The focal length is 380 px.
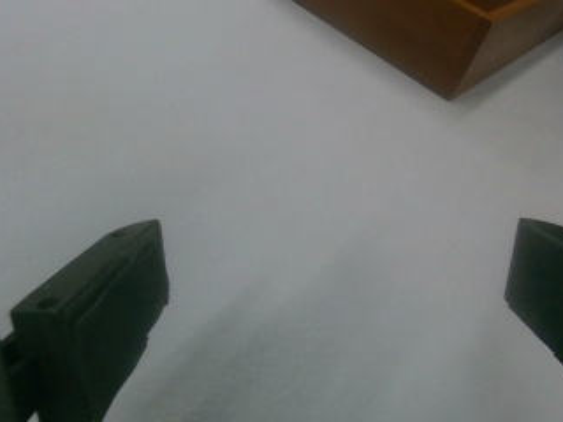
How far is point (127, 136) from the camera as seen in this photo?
0.602 feet

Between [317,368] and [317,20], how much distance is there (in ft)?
0.796

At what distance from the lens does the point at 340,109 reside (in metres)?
0.215

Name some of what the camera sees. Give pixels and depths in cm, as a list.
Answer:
- wooden box (454, 41): 21.2 cm

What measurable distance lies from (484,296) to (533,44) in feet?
0.787

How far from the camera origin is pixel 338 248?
159mm

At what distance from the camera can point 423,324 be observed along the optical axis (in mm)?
142

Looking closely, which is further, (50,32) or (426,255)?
(50,32)

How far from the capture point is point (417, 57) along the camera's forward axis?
0.234 m

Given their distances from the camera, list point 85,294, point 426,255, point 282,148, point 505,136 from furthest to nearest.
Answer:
point 505,136
point 282,148
point 426,255
point 85,294

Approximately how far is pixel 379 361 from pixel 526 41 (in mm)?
261

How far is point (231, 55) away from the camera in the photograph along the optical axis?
0.235m

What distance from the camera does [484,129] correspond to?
0.221 metres

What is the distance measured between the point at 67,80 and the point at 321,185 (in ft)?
0.471

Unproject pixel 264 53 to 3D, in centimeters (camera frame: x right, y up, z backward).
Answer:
(-1.0, 9.9, -24.1)

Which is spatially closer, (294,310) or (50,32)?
(294,310)

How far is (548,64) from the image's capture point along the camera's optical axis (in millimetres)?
282

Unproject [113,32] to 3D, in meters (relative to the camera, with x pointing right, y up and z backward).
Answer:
(-0.101, 0.108, -0.234)
